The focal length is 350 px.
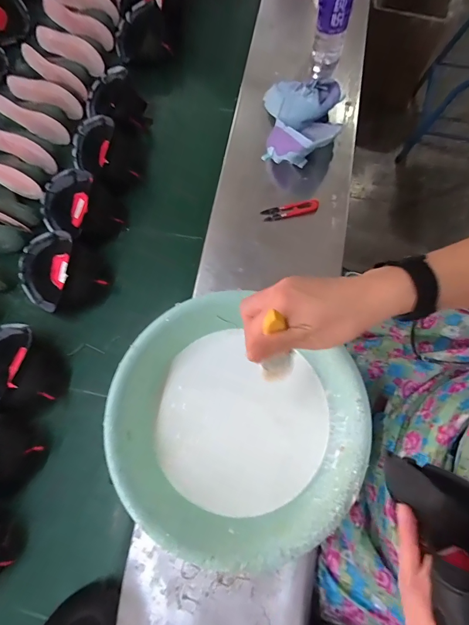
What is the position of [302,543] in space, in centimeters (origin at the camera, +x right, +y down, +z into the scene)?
(7.2, 24.4, 36.9)

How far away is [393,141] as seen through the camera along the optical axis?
5.645 ft

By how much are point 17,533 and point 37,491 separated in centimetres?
5.6

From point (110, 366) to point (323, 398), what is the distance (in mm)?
350

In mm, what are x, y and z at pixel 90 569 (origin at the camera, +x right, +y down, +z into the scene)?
(-204, 364, 497)

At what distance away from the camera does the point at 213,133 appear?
0.69m

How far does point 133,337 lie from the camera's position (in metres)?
0.61

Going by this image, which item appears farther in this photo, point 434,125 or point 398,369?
point 434,125

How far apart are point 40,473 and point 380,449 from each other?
0.50 metres

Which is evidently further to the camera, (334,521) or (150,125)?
(150,125)

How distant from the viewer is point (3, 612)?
48.4 centimetres

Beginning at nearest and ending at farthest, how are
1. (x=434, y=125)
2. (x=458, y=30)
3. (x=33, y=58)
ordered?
1. (x=33, y=58)
2. (x=458, y=30)
3. (x=434, y=125)

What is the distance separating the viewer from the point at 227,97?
741 millimetres

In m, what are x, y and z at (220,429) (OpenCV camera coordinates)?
(-0.020, 0.169, 0.508)

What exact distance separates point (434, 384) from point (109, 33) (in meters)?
0.91

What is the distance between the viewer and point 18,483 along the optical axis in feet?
1.74

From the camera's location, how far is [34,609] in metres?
0.48

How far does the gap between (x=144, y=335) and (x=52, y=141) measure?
0.52 meters

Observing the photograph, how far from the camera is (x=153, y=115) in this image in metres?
0.71

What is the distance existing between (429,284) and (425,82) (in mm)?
1592

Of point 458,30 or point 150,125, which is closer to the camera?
point 150,125

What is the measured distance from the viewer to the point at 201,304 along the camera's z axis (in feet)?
1.53

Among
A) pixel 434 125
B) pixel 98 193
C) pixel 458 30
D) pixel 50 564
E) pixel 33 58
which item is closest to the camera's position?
pixel 50 564
